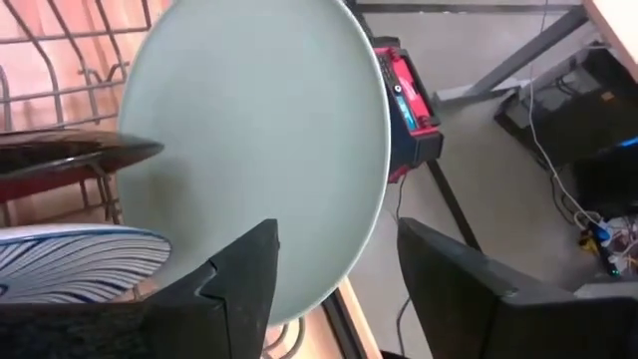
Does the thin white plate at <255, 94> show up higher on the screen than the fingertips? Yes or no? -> Yes.
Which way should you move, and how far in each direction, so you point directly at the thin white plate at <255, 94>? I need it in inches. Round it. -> Left: 2 in and up: 1 in.
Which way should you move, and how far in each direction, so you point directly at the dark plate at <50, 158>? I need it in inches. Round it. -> Left: 5 in and up: 0 in.
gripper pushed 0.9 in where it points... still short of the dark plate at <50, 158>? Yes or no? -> Yes.
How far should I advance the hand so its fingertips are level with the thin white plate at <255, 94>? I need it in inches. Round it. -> 6 in.
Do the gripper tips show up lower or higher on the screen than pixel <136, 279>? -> Higher.
